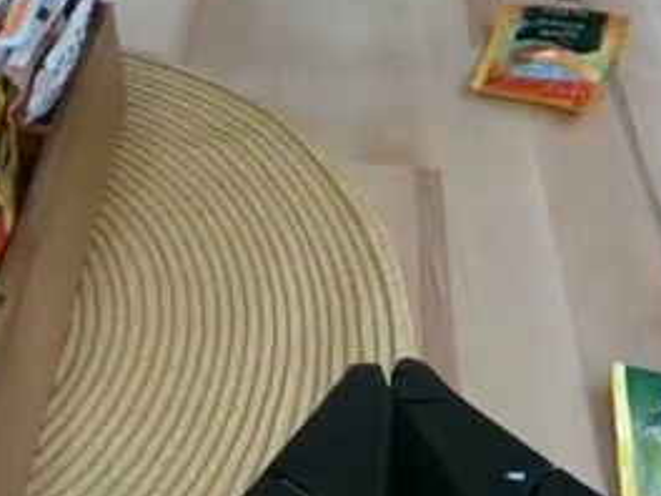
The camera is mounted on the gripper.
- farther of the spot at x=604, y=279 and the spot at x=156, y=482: The spot at x=604, y=279.
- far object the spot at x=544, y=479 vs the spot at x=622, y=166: The spot at x=622, y=166.
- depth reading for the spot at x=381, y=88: 15.5 in.
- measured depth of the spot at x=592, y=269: 12.6 in.
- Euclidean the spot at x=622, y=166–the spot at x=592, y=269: 2.7 in.
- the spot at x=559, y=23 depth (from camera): 16.4 in.
